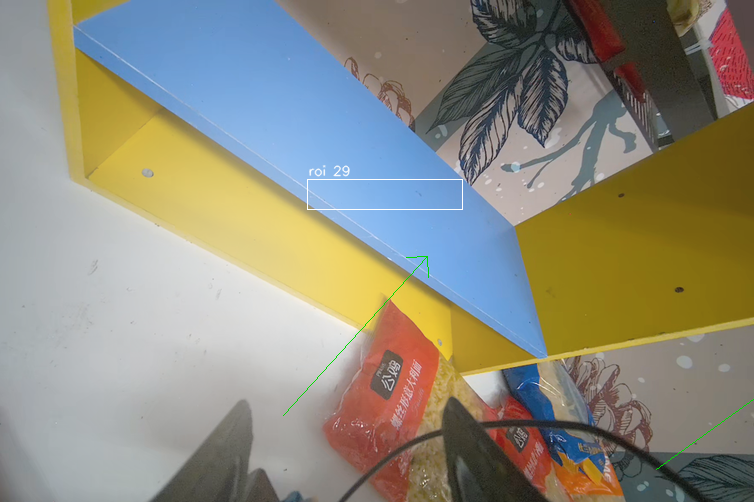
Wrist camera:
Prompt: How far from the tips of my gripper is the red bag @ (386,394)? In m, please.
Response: 0.24

